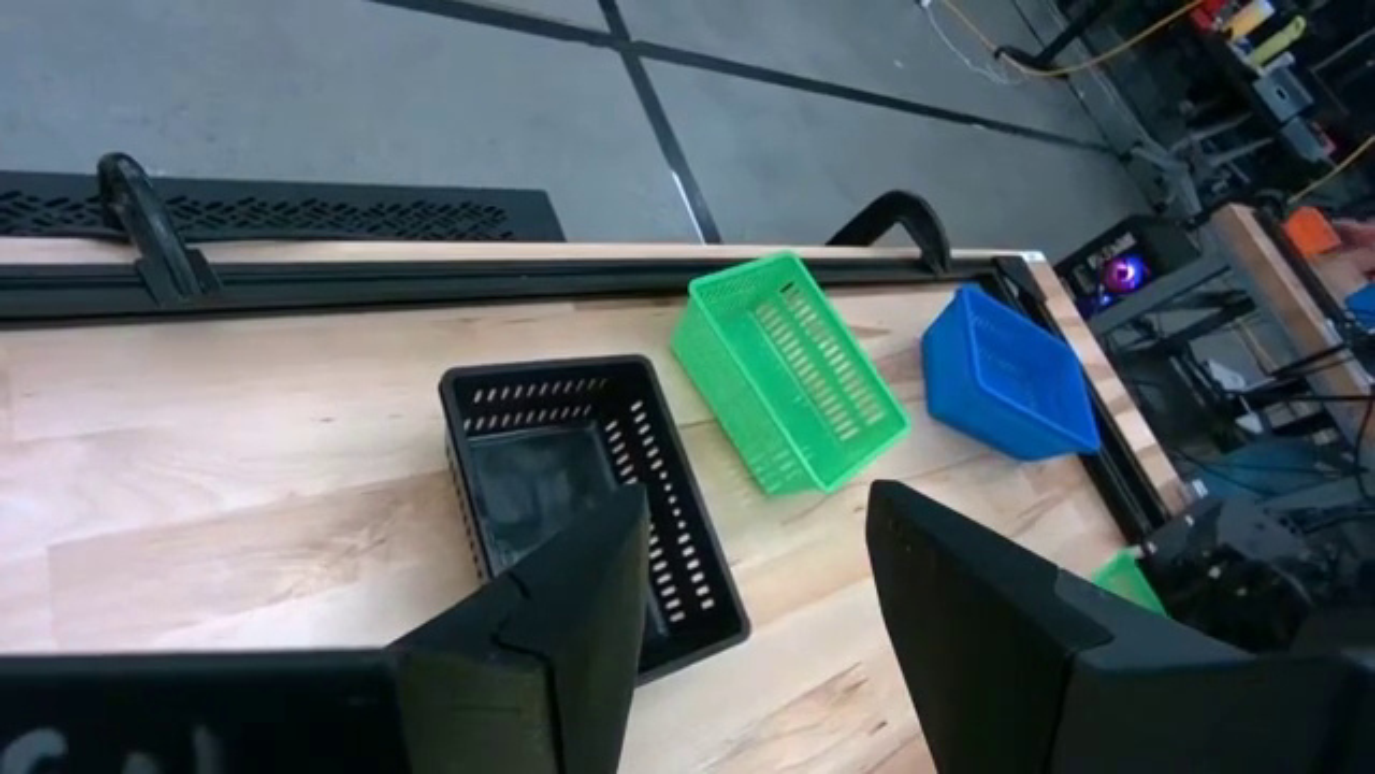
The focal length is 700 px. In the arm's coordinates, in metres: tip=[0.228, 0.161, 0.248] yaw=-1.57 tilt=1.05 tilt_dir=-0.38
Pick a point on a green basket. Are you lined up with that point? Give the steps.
Green basket: pixel (804, 405)
Where the gripper would land, going straight down: (388, 727)
Offset right in the picture ≈ 0.237 m
Offset up in the picture ≈ 0.232 m
Picture right, in the arm's axes = (cos(yaw), sin(yaw)) = (cos(-1.57), sin(-1.57)) = (0.001, -1.000)
Picture up, in the arm's axes = (-sin(yaw), cos(yaw)) = (1.000, 0.001)
Move = offset right × picture right + offset up × picture up = 0.237 × (0.001, -1.000) + 0.232 × (1.000, 0.001) = (0.232, -0.237) m
Target = tip + move = (0.228, 0.161) + (0.232, -0.237) = (0.460, -0.076) m
Distance to move = √(0.232² + (-0.237)²) = 0.332 m
Lined up (within 0.02 m)? 0.332 ≥ 0.02, so no
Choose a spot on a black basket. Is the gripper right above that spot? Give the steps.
Black basket: pixel (561, 422)
Where the gripper would land, going straight down: (388, 727)
Offset right in the picture ≈ 0.053 m
Offset up in the picture ≈ 0.158 m
Picture right, in the arm's axes = (cos(yaw), sin(yaw)) = (cos(-1.57), sin(-1.57)) = (0.001, -1.000)
Picture up, in the arm's axes = (-sin(yaw), cos(yaw)) = (1.000, 0.001)
Move = offset right × picture right + offset up × picture up = 0.053 × (0.001, -1.000) + 0.158 × (1.000, 0.001) = (0.158, -0.053) m
Target = tip + move = (0.228, 0.161) + (0.158, -0.053) = (0.386, 0.108) m
Distance to move = √(0.158² + (-0.053)²) = 0.167 m
Lined up (within 0.02 m)? 0.167 ≥ 0.02, so no
